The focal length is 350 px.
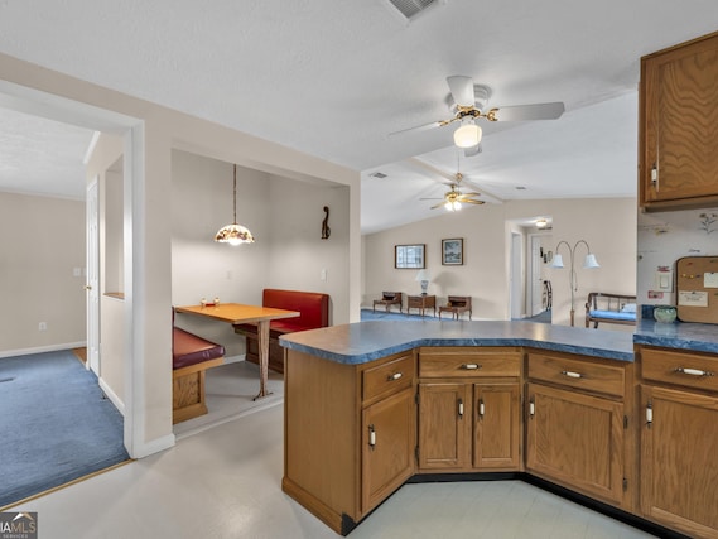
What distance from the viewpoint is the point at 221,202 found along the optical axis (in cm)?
467

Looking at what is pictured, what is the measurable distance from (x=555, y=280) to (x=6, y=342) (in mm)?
9109

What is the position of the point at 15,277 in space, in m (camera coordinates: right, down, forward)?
(-4.70, 0.10, 4.84)

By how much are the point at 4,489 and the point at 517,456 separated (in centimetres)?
288

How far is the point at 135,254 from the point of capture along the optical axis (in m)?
2.30

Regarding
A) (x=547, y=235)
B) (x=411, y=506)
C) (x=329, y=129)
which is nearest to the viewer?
(x=411, y=506)

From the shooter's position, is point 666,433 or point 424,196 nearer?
point 666,433

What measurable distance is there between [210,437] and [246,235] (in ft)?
6.99

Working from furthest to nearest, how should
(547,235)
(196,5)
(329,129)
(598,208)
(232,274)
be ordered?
1. (547,235)
2. (598,208)
3. (232,274)
4. (329,129)
5. (196,5)

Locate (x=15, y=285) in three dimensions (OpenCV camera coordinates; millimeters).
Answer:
(-4707, 226, 4846)

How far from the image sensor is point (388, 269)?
10034 mm

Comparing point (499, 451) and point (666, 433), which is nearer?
point (666, 433)

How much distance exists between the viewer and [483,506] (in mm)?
1844

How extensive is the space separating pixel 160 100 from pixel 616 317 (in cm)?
669

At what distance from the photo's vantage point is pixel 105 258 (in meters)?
3.54

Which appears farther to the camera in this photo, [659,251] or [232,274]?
[232,274]

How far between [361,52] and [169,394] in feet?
8.08

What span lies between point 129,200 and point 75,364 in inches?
135

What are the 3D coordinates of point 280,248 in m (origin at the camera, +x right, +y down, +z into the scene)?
(-1.08, -0.30, 4.88)

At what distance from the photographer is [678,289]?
1.99 m

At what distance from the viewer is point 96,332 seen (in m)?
3.83

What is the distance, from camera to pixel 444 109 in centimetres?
245

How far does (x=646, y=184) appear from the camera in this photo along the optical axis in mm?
1873
